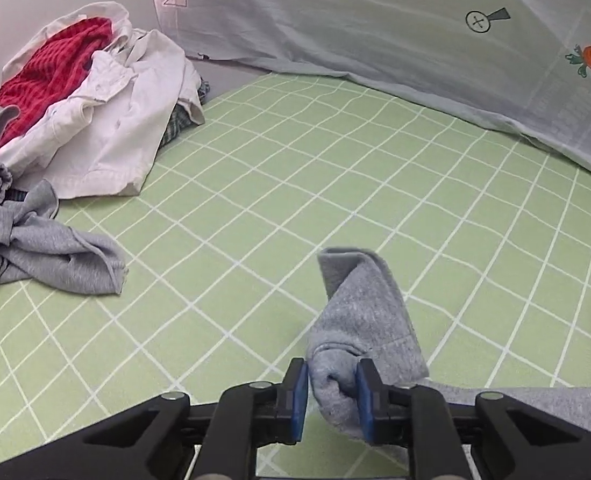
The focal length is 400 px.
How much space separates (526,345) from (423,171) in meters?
0.19

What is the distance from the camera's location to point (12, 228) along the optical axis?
0.32 m

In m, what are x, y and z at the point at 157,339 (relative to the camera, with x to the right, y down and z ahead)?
(-0.093, 0.065, 0.252)

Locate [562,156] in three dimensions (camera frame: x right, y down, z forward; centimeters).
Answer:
(29.5, -10.1, 37.2)

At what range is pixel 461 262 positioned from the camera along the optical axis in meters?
0.28

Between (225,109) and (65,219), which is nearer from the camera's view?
(65,219)

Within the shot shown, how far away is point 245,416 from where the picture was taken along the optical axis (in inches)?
3.28

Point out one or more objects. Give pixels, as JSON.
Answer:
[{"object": "sleeve", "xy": [364, 313]}]

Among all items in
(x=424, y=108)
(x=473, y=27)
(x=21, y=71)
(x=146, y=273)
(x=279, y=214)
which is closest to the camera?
(x=146, y=273)

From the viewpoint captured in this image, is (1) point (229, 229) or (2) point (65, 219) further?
(2) point (65, 219)

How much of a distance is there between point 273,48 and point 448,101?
28.1 centimetres

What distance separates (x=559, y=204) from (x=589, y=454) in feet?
1.08

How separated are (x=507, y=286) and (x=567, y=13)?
0.969ft

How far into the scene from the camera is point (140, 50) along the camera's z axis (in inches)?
20.38

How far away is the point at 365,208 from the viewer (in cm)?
32.6

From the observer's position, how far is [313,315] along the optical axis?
25.6 cm

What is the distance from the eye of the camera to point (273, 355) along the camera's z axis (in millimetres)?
238

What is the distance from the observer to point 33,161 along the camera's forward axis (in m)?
0.36
